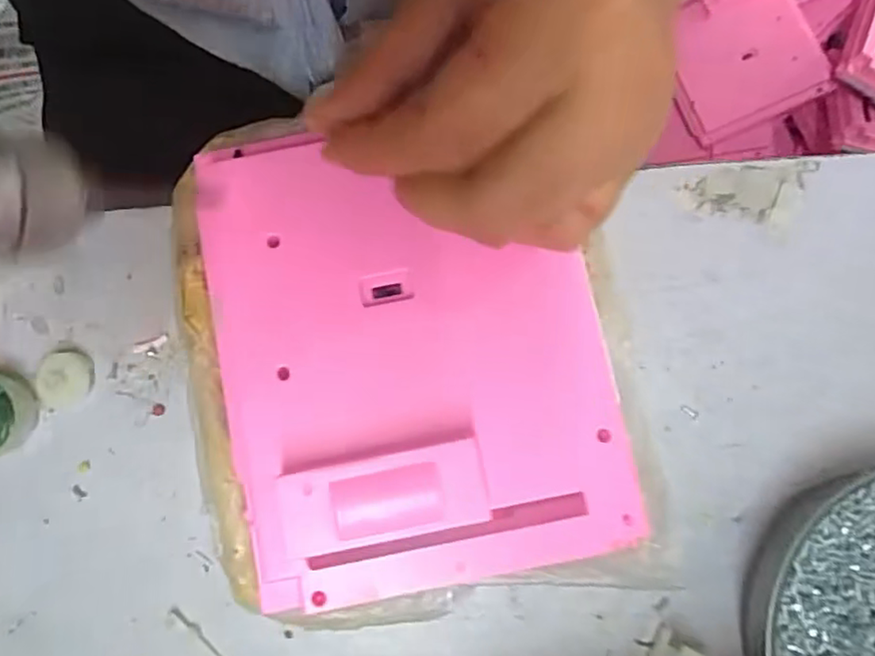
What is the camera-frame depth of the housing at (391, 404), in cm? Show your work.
Opposite edges: (307, 134), (400, 596)
True span across the view ~ 15.1 cm
Span in the image = sqrt((400 - 307)**2 + (596 - 134)**2) = 471 px
Focal length ~ 640 px
Depth = focal length * true span / span in the image = 640 * 15.1 / 471 = 20.5 cm
